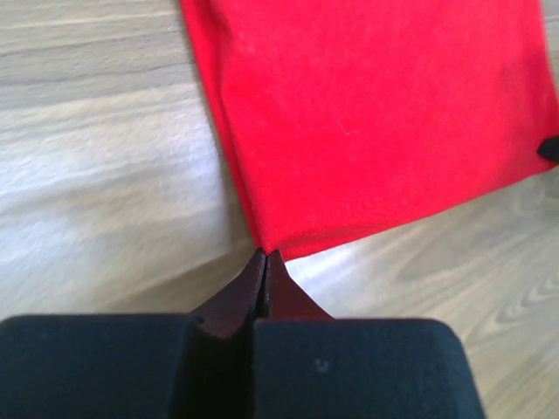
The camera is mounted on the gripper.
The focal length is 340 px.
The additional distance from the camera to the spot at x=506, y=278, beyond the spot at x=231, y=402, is eighteen centimetres.
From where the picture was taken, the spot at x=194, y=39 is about fifteen centimetres away.
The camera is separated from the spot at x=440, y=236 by twenty-one centimetres.
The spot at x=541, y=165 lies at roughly twenty-five centimetres from the camera.
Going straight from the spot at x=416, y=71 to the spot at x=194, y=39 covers thirteen centimetres.
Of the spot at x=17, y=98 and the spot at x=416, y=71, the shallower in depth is the spot at x=17, y=98.
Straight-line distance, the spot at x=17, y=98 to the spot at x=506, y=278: thirty centimetres.
